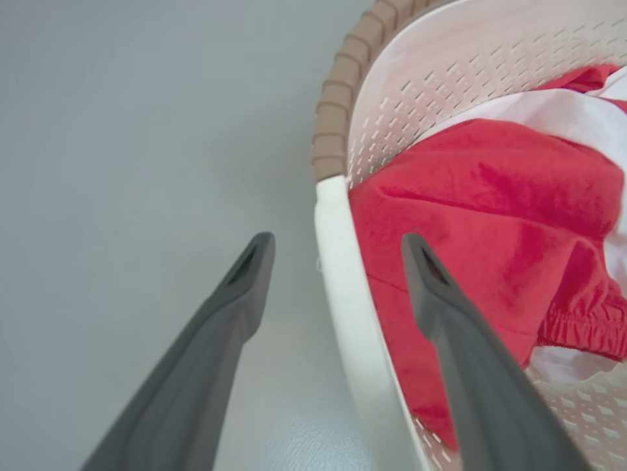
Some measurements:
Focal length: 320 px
Let me know the depth of the spot at pixel (46, 305).
Answer: 9in
how much behind the spot at pixel (479, 356) is the spot at pixel (563, 219)
Answer: 3in
For the log: distance between the spot at pixel (312, 289) and the spot at pixel (583, 294)?
Answer: 6in
how far is it the spot at pixel (269, 397) to the spot at pixel (563, 219)
Answer: 8in
Determine the distance from the spot at pixel (157, 246) to the spot at pixel (479, 356).
Answer: 8in
Estimate how far from the lens the spot at pixel (269, 397) is.
Answer: 9in
